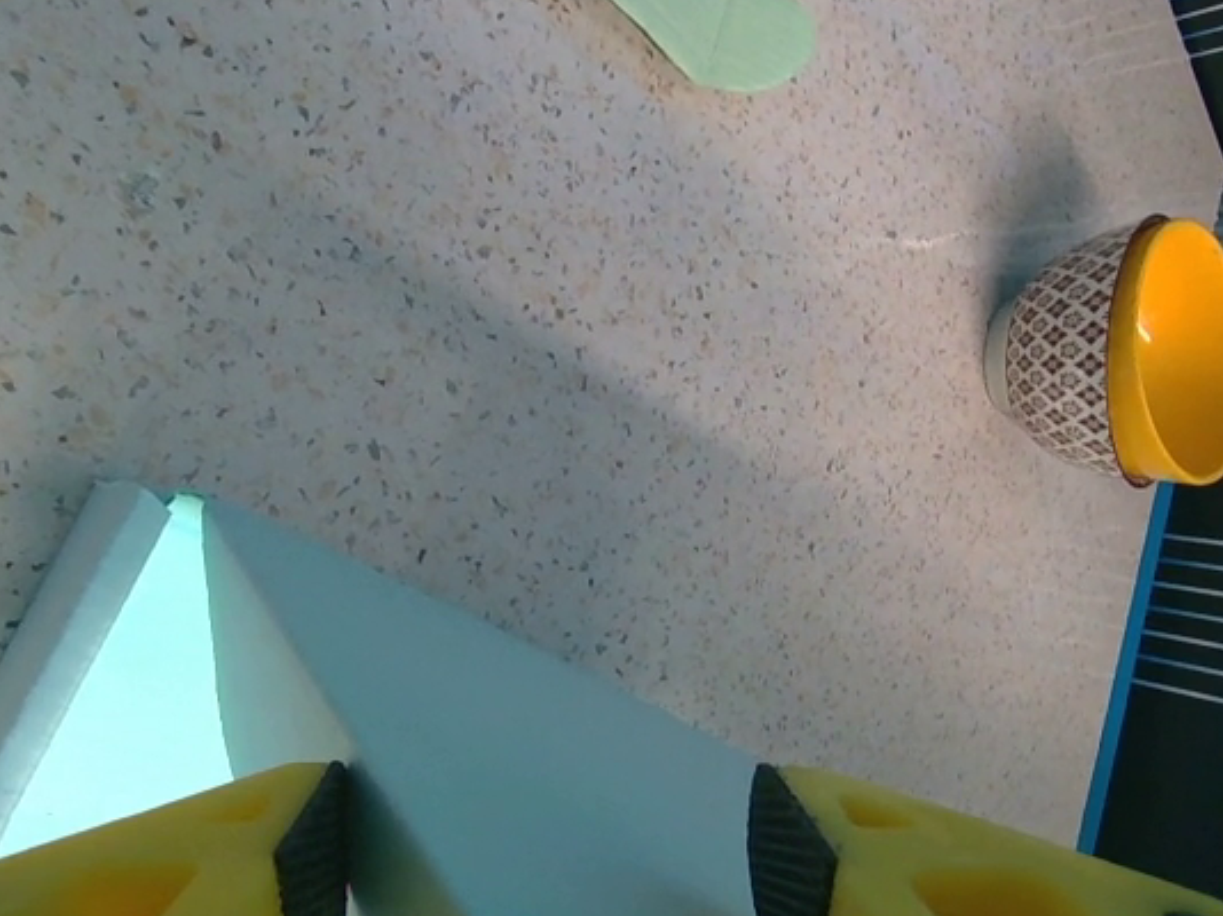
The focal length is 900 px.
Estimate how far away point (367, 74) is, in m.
0.199
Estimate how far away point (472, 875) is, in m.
0.082
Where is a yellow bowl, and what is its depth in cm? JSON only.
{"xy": [1178, 362], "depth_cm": 40.7}
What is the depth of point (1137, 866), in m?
0.599
